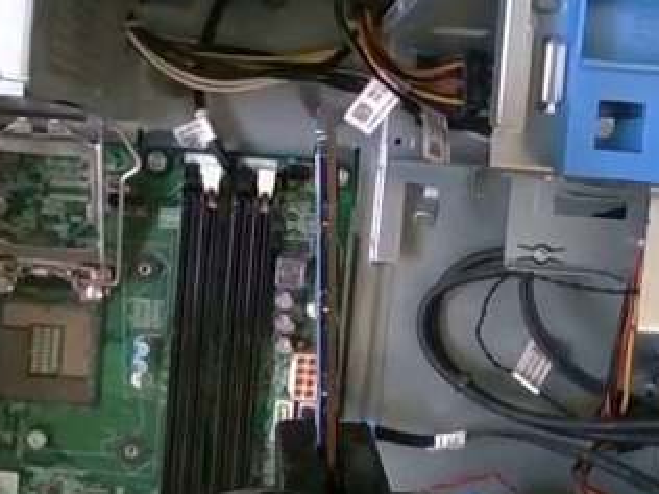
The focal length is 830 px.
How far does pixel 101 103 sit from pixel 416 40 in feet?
0.366

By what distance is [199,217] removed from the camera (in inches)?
12.67

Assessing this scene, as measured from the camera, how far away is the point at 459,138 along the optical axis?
323 mm

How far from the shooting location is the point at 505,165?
0.189 m

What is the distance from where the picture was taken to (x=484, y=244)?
1.153 ft

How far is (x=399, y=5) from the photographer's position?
0.826 feet

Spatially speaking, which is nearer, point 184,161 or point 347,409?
point 184,161

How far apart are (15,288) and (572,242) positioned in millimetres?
214

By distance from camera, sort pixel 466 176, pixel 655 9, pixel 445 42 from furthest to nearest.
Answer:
pixel 466 176, pixel 445 42, pixel 655 9

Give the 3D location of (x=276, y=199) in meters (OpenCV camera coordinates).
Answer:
(-0.022, -0.019, 0.328)

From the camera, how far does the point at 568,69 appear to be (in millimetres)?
182

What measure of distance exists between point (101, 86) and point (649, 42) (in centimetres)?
16.6

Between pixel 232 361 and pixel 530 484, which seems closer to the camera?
pixel 232 361

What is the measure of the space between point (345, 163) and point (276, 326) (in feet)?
0.231

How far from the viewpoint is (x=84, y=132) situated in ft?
0.970

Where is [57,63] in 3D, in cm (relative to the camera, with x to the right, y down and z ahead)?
(-7.0, -4.7, 20.4)

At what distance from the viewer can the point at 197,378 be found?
1.084 ft

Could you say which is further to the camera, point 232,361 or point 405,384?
point 405,384

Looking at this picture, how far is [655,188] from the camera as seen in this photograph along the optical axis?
0.632ft

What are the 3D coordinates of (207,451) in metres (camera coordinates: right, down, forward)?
(-0.050, 0.082, 0.334)

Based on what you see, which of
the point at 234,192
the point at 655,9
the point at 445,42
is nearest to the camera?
the point at 655,9

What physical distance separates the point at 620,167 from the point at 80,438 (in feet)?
0.799

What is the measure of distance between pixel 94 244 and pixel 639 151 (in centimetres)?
21.4
